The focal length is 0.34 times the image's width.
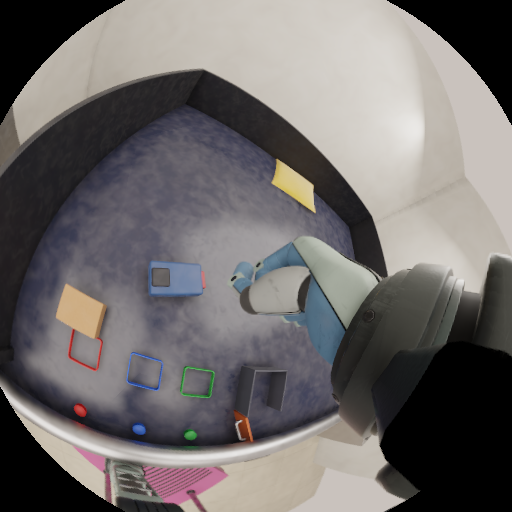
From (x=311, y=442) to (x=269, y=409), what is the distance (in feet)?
8.01

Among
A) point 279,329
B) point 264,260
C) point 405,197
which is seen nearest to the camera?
point 264,260

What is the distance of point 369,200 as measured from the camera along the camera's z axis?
2134 millimetres

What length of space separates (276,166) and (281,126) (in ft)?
0.91

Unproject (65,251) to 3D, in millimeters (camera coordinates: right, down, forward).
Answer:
(-518, -12, 263)

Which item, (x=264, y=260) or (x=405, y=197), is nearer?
(x=264, y=260)

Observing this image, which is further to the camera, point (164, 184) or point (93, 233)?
point (164, 184)

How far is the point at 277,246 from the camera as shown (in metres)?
0.77

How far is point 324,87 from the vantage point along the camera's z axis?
1021 mm

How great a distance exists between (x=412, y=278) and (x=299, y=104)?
2024 mm

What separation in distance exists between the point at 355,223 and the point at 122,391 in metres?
1.91

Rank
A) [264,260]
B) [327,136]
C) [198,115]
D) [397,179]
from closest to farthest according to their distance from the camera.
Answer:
[264,260] → [198,115] → [327,136] → [397,179]

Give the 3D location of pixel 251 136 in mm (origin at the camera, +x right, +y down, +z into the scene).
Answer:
(-30, -784, 949)

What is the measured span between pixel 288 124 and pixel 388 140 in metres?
1.53

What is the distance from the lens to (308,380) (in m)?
0.61

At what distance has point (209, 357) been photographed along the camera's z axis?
0.43 meters

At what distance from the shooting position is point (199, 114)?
77.9 centimetres

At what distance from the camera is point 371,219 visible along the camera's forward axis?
1.34 metres

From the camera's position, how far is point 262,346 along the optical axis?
21.66 inches

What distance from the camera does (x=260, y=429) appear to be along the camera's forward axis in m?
0.41

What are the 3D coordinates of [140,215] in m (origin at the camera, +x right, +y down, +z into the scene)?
(-0.357, -0.125, 0.442)

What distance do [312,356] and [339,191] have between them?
1.19 meters

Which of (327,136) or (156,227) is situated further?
(327,136)
